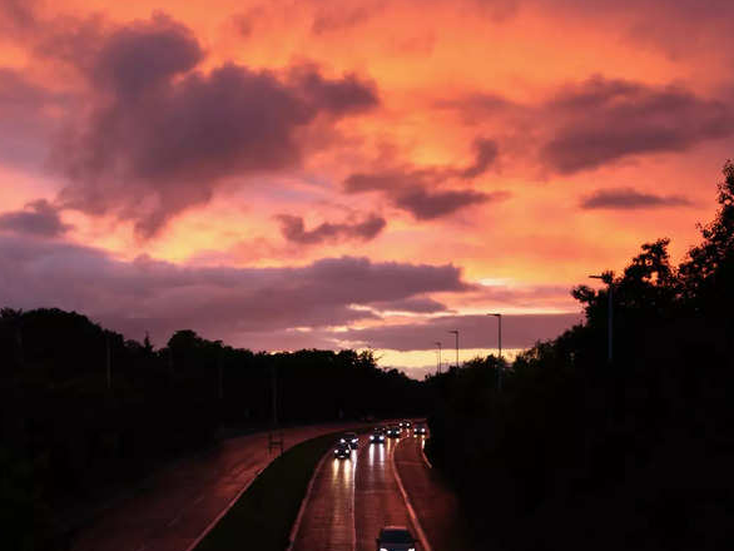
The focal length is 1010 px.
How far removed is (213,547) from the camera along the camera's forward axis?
4367 centimetres

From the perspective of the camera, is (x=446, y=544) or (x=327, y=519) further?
(x=327, y=519)

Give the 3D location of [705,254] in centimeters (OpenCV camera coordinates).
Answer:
(1669, -102, 4982)

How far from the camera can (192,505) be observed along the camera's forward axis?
61.1m

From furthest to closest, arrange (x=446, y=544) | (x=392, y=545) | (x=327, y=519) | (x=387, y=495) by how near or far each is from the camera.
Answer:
(x=387, y=495) > (x=327, y=519) > (x=446, y=544) > (x=392, y=545)

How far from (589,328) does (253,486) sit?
27719 mm

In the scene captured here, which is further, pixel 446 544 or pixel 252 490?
pixel 252 490

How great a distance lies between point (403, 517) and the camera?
5582 cm

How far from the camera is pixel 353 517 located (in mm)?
55419

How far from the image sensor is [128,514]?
5801 cm

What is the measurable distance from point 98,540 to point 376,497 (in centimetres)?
2253

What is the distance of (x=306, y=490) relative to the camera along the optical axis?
6848 cm

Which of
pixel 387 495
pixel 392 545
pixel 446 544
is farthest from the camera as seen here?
pixel 387 495

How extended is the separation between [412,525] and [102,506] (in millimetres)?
20136

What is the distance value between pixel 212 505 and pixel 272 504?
3.80 m

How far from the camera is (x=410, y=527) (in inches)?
2044

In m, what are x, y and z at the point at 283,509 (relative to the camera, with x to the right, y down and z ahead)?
(-4.76, 13.34, 57.65)

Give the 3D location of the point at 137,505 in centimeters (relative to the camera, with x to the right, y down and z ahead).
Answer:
(-1419, 1419, 6238)

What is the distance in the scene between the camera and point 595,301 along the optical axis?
184 ft

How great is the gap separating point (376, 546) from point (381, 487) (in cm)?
2954

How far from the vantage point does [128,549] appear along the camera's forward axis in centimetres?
4405

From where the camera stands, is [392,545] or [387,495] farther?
[387,495]

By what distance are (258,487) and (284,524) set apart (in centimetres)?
1768
